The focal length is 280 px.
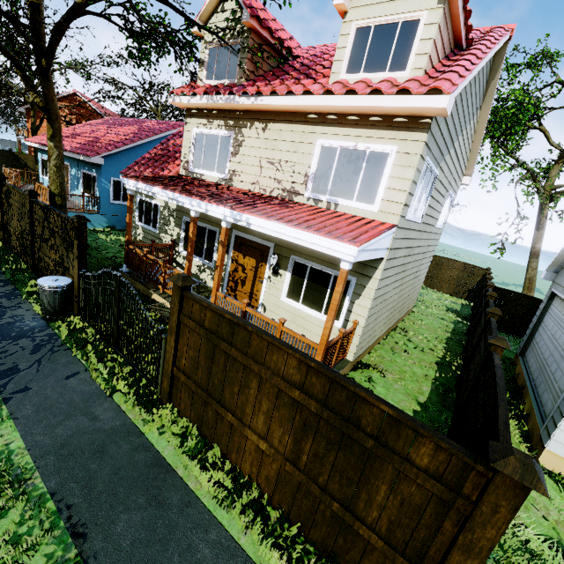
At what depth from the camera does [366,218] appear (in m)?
6.56

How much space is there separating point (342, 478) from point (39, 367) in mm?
5829

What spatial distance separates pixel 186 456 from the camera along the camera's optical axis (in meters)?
4.36

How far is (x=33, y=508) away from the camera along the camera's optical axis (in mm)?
3330

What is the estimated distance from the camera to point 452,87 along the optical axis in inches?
202

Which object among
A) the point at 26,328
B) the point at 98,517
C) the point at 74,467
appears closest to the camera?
the point at 98,517

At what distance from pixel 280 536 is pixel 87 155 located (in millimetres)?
17680

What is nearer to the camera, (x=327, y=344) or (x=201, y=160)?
(x=327, y=344)

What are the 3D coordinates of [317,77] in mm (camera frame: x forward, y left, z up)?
(7188, -910, 5200)

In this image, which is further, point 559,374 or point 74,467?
point 559,374

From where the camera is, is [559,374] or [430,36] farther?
[559,374]

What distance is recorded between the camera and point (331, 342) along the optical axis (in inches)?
234

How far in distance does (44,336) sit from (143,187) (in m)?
4.60

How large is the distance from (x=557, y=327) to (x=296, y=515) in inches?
347

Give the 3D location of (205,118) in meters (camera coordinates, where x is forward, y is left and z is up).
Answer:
(9.26, 2.50, 5.37)

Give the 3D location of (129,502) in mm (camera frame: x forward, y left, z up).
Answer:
(3617, 1950, -2832)

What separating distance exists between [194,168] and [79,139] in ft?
42.9

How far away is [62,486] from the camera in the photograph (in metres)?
3.63

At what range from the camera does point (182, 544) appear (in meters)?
3.33

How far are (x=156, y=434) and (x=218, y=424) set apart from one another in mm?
1064

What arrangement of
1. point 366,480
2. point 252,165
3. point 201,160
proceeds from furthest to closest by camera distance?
point 201,160
point 252,165
point 366,480

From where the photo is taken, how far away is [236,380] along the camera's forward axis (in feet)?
13.2

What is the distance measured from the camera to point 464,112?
25.3 feet
